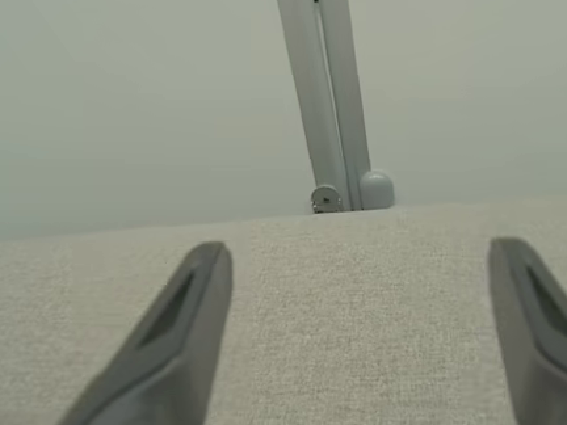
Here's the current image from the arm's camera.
### Camera distance of the spot at pixel [116, 322]?
37.1 centimetres

### What's the range from the camera to the spot at pixel [126, 80]?
74.2 centimetres

### Order the spot at pixel [173, 340] and the metal post @ [315, 0] by distance to the camera: which is closest?
The spot at pixel [173, 340]

### Checking: how far is the spot at pixel [19, 168] from my camera right now?
82.6 centimetres

### Looking at this photo, what's the depth of the spot at pixel [353, 67]?
69.8 centimetres

### Determine whether the spot at pixel [397, 57] is located at a distance greater than 160 centimetres from the camera. True or false?
False

